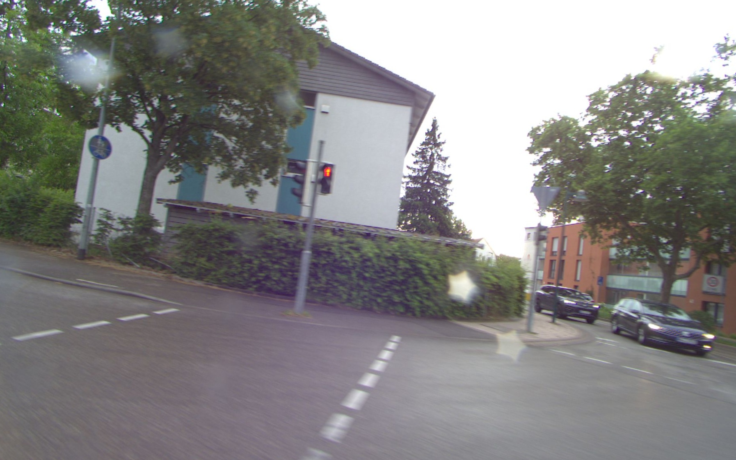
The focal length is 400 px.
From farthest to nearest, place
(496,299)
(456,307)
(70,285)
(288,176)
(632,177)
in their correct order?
1. (632,177)
2. (288,176)
3. (496,299)
4. (456,307)
5. (70,285)

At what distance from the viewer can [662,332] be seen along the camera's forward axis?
12.4 meters

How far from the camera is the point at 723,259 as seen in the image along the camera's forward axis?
77.1ft

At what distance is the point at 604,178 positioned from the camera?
2131cm

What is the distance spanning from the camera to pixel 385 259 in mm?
10427

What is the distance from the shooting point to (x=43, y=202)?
1176cm

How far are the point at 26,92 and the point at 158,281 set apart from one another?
112 ft

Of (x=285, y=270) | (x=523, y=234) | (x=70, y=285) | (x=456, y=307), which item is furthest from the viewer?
(x=523, y=234)

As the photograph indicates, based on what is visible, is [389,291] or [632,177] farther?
[632,177]

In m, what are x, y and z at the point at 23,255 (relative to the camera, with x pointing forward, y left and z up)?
(9.67, 8.16, -0.57)

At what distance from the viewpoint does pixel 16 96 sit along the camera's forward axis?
101 feet

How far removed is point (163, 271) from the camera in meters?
10.2

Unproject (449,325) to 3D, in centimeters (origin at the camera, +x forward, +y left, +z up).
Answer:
(1014, -205, -232)

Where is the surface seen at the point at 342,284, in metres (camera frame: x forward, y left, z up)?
(10.14, 0.64, -1.31)

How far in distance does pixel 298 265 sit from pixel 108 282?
3.93 metres

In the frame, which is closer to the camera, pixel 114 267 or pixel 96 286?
pixel 96 286

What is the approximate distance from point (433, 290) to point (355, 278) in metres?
2.34

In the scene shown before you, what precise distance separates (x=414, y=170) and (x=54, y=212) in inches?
1264

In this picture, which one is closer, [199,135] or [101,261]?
[101,261]

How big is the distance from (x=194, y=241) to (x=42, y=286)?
3558 mm

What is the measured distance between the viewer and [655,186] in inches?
740

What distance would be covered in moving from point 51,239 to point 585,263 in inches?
1853

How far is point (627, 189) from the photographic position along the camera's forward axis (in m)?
22.8
